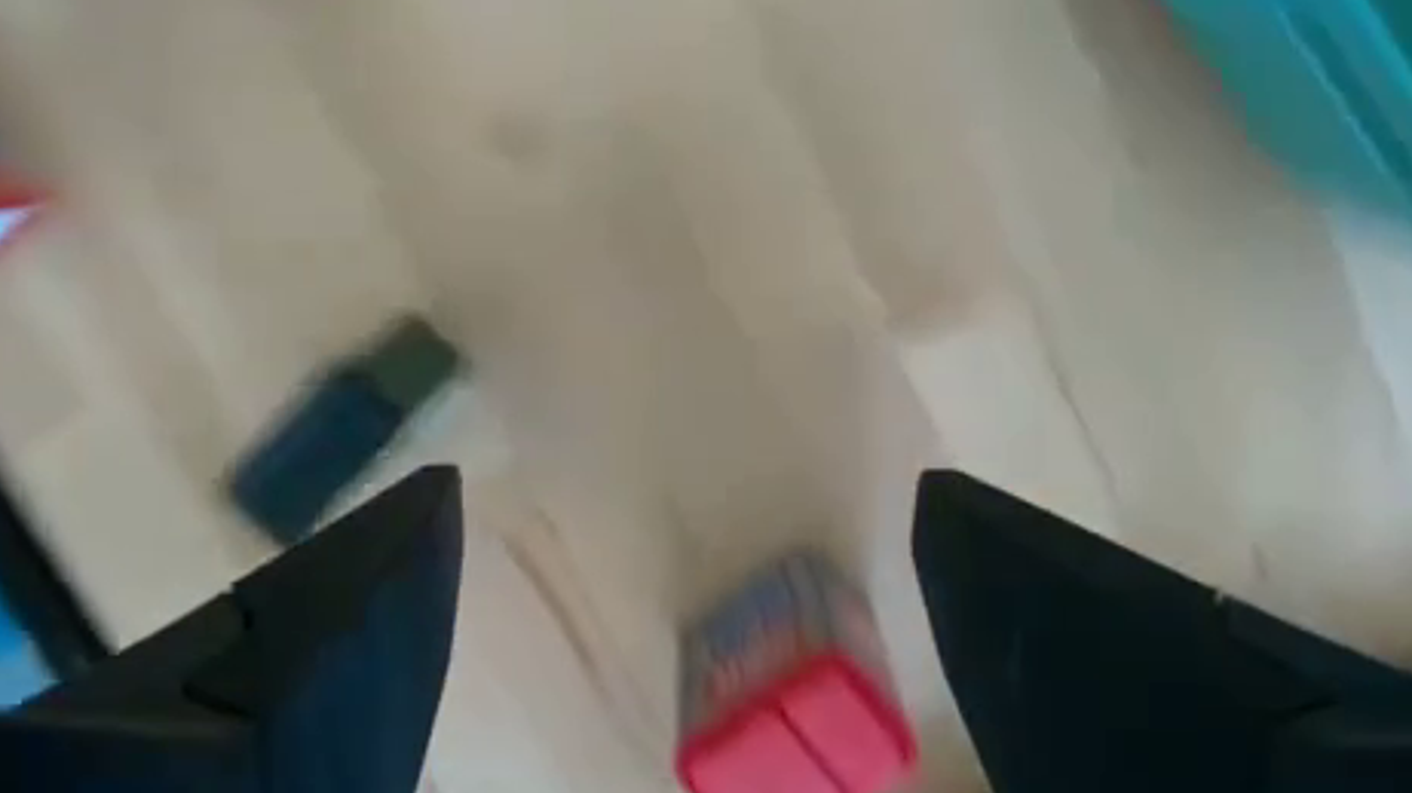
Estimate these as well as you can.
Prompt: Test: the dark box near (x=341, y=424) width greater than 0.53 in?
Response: yes

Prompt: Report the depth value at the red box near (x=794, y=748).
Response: Relative to the camera, the red box near (x=794, y=748) sits at a depth of 11.5 in.

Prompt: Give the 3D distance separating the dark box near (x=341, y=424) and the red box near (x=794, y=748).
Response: Measured point to point, the dark box near (x=341, y=424) and the red box near (x=794, y=748) are 6.4 in apart.

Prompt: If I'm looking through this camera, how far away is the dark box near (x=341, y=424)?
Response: Relative to the camera, the dark box near (x=341, y=424) sits at a depth of 11.2 in.

